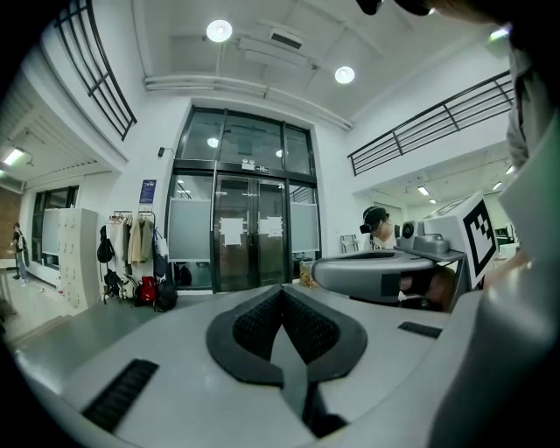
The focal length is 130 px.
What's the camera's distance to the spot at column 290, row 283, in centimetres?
Relative to the camera, the spot at column 290, row 283 sits at a depth of 300.2 cm.
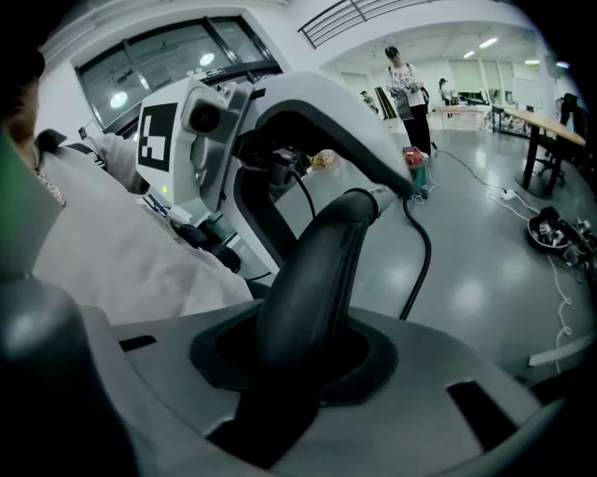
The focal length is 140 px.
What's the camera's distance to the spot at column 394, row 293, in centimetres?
Relative to the camera, the spot at column 394, row 293 sits at a depth of 77.2 cm.
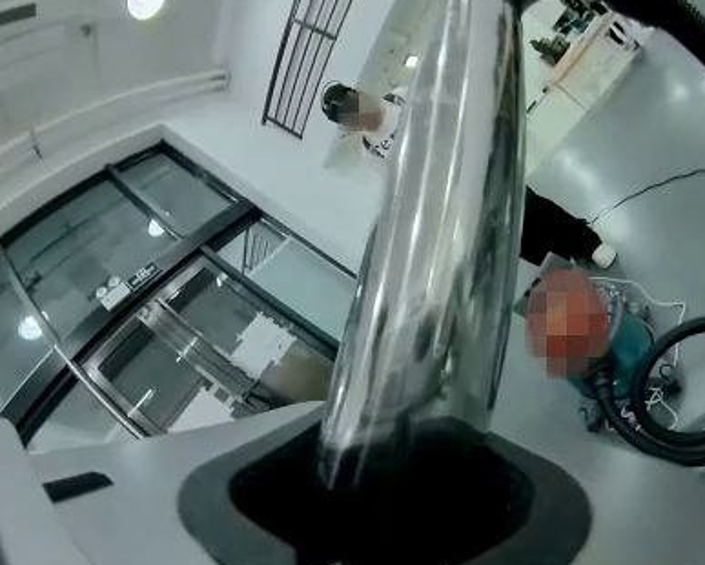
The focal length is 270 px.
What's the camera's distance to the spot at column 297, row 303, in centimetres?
Relative to the camera, the spot at column 297, row 303 sits at a depth of 308.7 cm.
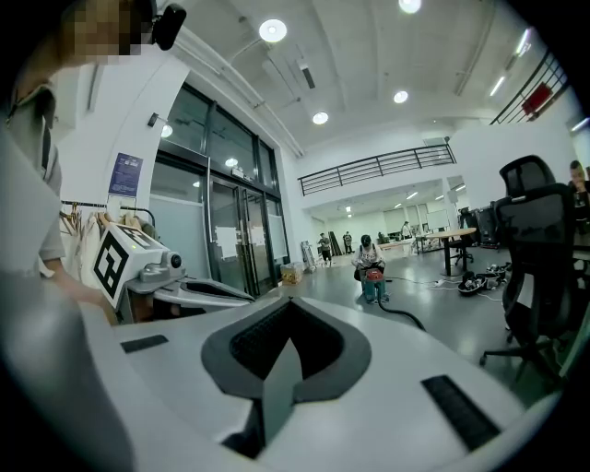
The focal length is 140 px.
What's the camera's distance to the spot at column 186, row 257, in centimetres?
Relative to the camera, the spot at column 186, row 257 sits at a depth of 173.3 cm.
